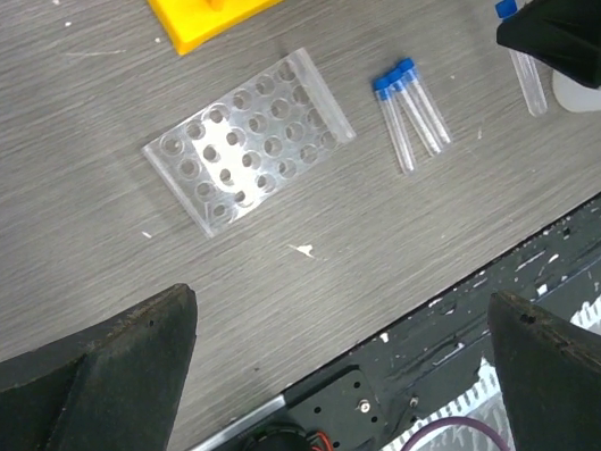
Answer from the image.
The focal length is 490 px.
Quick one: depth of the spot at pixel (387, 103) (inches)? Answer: Maybe 15.8 in.
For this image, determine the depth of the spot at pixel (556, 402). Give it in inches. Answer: Roughly 3.7 in.
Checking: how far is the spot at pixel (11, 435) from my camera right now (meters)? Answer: About 0.072 m from the camera.
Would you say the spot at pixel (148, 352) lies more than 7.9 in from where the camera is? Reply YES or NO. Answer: NO
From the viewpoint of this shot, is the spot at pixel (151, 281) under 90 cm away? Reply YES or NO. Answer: YES
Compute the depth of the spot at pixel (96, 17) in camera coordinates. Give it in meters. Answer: Somewhere near 0.345 m.
